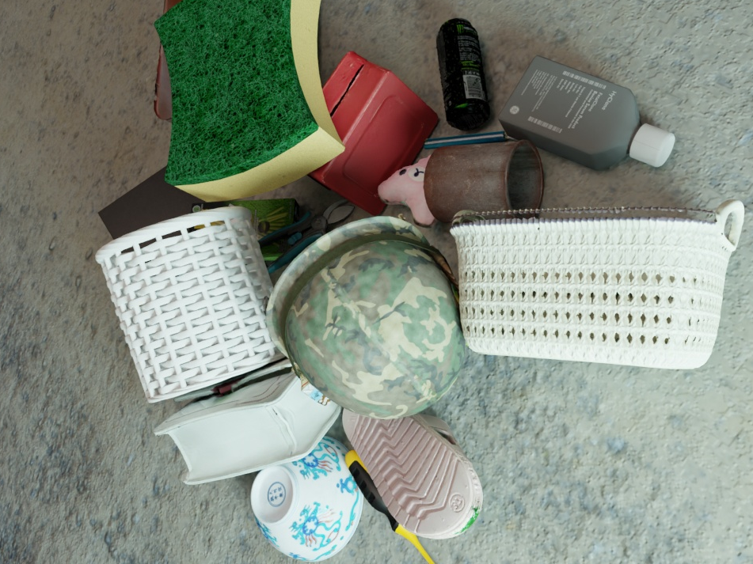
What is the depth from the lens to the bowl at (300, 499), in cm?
83.1
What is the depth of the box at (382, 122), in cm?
88.9
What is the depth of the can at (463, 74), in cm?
87.8
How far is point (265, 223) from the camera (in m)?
0.98
